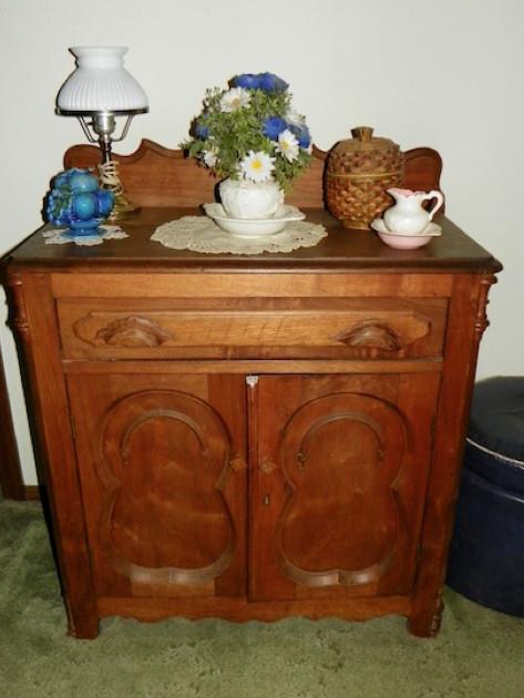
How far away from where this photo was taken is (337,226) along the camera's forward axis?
155cm

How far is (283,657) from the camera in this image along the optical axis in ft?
5.29

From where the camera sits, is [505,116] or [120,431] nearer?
[120,431]

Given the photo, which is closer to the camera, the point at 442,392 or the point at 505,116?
the point at 442,392

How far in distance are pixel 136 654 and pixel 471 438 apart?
1047 millimetres

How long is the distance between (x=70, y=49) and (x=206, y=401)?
3.03 feet

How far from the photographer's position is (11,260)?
1248 millimetres

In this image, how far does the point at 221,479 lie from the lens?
147cm

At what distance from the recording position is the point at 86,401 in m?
1.39

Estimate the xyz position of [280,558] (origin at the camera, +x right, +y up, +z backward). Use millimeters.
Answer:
(48, -534, -1571)

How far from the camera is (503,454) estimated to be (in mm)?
1581

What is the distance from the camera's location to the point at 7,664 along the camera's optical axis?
1588 millimetres

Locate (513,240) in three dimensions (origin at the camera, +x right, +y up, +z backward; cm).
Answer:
(75, 32, -186)

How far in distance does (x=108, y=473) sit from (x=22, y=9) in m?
1.19

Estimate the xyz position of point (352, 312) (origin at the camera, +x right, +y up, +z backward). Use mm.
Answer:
(192, 76, -1313)

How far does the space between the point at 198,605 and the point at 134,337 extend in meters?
0.76

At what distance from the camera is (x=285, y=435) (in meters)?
1.43

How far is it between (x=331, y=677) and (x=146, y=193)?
4.45ft

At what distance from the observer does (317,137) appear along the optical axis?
1.73 m

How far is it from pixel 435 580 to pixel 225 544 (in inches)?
21.6

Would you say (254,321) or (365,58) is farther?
(365,58)
